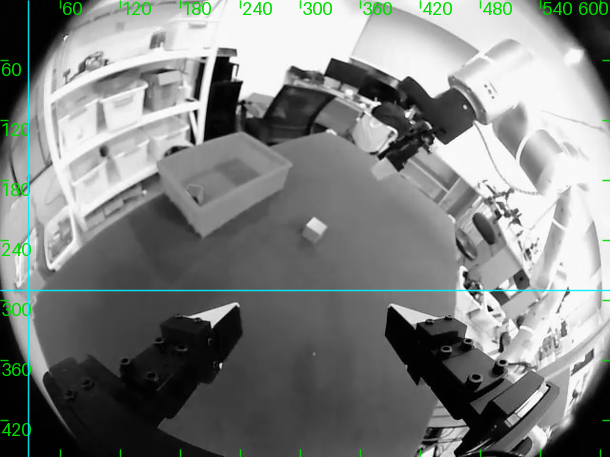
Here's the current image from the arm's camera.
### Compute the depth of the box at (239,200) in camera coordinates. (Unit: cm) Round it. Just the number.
32

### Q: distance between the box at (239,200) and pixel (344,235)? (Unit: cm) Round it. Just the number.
22

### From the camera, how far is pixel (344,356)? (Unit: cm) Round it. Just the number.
25

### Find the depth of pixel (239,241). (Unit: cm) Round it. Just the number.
32

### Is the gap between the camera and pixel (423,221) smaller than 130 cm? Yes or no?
Yes.

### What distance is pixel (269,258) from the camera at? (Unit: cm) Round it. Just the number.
32

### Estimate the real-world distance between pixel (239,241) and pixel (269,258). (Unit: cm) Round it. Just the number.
6

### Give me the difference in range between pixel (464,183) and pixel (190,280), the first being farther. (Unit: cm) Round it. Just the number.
198

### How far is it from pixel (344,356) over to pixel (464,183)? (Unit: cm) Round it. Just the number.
303

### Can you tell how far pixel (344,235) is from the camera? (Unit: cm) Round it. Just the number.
42

